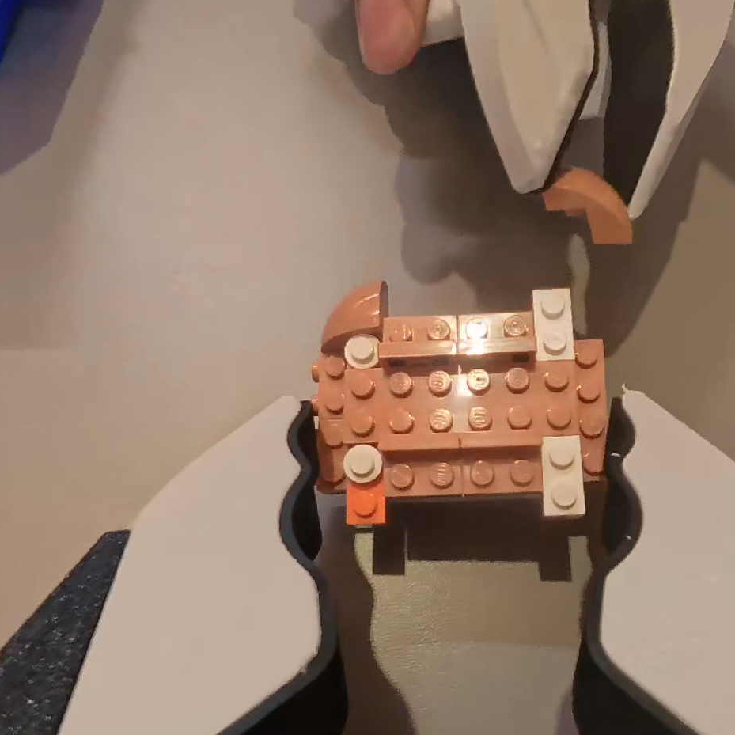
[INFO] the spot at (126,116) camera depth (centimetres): 22.4
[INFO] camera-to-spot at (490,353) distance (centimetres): 12.9
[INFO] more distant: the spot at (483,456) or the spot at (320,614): spot at (483,456)
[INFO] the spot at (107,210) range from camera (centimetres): 20.8
